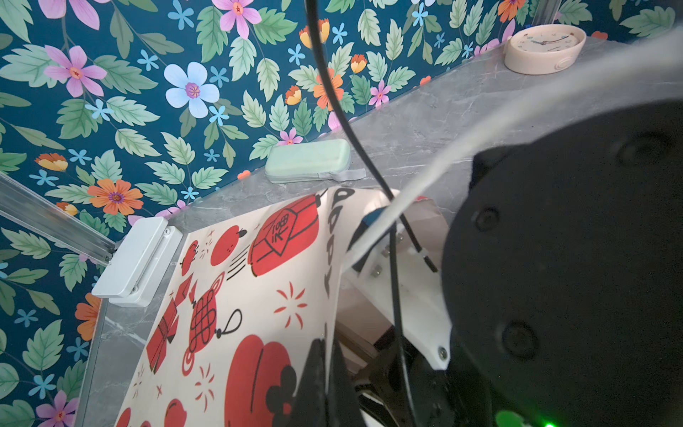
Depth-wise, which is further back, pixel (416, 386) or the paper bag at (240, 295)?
paper bag at (240, 295)
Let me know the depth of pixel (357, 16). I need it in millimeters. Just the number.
462
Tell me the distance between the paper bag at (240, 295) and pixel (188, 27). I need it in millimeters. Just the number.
435
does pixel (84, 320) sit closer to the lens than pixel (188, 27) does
No.
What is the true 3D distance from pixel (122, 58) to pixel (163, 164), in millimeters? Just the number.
176
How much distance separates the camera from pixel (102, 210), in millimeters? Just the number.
495
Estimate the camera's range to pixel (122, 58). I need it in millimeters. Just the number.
372
